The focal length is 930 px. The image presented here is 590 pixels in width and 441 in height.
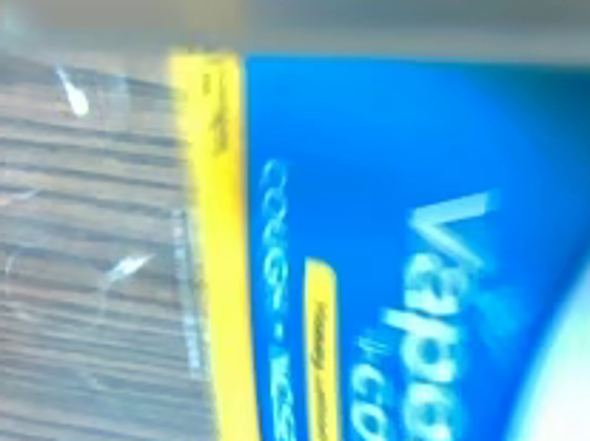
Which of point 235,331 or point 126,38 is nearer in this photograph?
point 235,331

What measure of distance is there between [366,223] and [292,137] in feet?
0.046

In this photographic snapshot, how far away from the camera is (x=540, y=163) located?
0.105 m

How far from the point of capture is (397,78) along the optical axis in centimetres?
11.0

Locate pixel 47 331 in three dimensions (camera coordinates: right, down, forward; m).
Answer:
(-0.047, 0.022, 0.192)

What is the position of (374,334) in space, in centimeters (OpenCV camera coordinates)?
(1.1, 1.5, 12.0)

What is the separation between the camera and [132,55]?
6.54 inches

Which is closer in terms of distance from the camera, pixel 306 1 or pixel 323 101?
pixel 323 101

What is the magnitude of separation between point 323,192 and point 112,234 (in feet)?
0.238

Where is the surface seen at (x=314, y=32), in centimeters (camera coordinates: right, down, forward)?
(0.4, -3.1, 15.4)

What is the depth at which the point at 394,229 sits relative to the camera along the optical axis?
115mm

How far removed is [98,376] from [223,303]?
0.229 feet

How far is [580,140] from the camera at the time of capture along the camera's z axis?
0.103 m

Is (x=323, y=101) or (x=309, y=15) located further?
(x=309, y=15)

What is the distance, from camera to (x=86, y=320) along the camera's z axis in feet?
0.618

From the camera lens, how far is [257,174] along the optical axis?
0.121m

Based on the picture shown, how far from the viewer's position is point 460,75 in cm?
10.6

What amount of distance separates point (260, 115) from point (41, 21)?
68 millimetres

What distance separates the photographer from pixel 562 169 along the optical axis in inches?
4.11

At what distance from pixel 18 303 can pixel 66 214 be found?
0.076 feet
